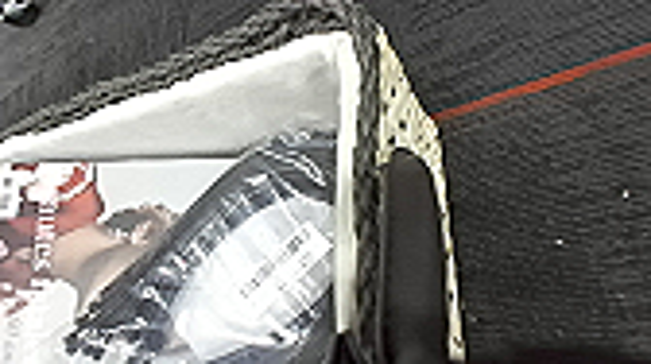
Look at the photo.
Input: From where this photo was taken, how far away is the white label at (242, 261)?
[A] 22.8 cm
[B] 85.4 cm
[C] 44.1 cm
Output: A
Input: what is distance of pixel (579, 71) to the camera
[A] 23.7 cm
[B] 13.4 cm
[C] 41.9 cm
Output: A
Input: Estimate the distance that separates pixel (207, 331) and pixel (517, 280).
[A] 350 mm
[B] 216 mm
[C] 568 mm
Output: B
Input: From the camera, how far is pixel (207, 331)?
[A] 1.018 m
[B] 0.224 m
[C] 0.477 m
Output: B
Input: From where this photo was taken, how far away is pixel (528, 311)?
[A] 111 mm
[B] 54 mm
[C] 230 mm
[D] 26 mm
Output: C
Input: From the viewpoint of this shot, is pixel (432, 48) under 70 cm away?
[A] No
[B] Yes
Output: B
